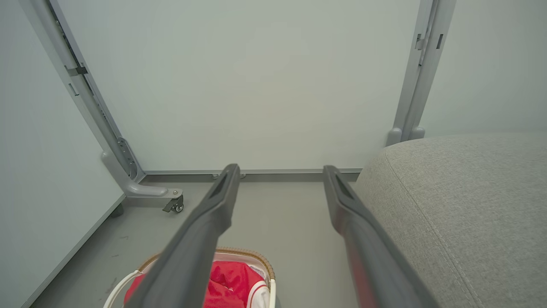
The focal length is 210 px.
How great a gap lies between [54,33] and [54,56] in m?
0.083

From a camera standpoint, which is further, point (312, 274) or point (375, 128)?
point (375, 128)

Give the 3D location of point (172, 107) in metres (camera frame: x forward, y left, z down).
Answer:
(0.685, 0.332, -0.151)

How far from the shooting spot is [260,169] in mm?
794

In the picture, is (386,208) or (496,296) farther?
(386,208)

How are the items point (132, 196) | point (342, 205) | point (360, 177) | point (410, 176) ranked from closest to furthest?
point (342, 205), point (410, 176), point (360, 177), point (132, 196)

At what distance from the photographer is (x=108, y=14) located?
21.17 inches

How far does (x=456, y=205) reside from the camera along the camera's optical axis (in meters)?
0.256

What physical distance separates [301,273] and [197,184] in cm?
55.5

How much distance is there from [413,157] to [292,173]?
1.552ft

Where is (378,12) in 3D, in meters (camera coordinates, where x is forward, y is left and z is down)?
(0.499, -0.258, -0.346)

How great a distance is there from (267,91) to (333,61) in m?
0.202

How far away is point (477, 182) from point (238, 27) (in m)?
0.586

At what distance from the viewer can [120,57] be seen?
1.992 ft

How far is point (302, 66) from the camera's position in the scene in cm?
58.3

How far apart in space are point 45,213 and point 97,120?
1.038 feet

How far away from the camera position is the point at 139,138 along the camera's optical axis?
767mm

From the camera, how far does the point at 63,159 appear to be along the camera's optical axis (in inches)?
21.14

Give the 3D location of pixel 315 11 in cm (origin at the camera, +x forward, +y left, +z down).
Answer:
(51.0, -10.4, -35.1)

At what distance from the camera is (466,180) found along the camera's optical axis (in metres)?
0.279

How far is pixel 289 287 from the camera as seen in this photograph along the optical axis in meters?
0.510

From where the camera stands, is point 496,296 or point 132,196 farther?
point 132,196

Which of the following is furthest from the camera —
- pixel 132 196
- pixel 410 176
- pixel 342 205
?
pixel 132 196
